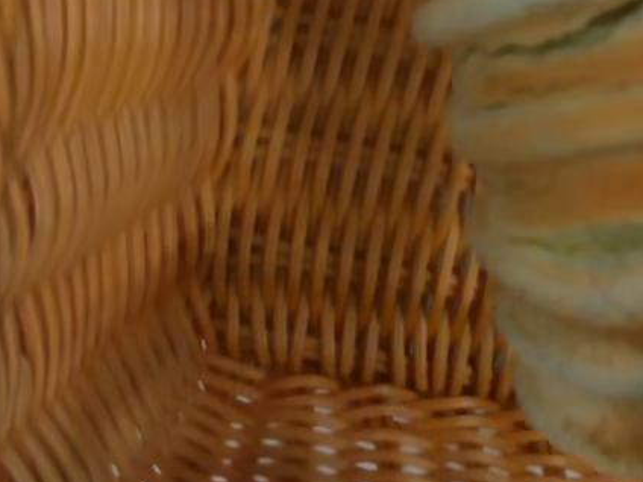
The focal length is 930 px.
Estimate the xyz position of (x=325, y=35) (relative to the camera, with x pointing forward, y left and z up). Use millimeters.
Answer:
(198, -1, 44)

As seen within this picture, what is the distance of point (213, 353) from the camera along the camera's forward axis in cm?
21.3

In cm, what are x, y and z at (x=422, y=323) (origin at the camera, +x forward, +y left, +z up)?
(21.4, -2.3, -1.9)

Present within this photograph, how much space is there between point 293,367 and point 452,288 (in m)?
0.041

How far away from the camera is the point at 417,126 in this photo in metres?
0.202

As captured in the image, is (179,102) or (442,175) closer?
(179,102)

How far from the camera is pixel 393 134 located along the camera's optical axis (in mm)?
203

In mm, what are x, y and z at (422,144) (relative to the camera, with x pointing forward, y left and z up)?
(204, -22, 21)

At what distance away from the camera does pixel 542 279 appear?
0.359ft

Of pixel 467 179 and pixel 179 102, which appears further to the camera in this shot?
pixel 467 179

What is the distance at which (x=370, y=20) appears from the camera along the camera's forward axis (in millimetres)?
197

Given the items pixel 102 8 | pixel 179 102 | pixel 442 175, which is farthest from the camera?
pixel 442 175

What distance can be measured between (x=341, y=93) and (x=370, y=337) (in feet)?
0.187

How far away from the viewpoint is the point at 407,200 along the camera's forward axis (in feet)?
0.681

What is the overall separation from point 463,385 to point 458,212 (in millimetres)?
42

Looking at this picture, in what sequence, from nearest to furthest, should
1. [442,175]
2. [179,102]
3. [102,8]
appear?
[102,8] < [179,102] < [442,175]

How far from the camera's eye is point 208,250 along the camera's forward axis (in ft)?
0.683

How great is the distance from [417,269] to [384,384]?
0.029m

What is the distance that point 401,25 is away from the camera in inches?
7.75

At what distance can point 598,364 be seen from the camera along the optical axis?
109mm

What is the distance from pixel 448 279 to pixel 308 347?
3.6 centimetres

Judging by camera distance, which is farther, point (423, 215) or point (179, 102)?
point (423, 215)
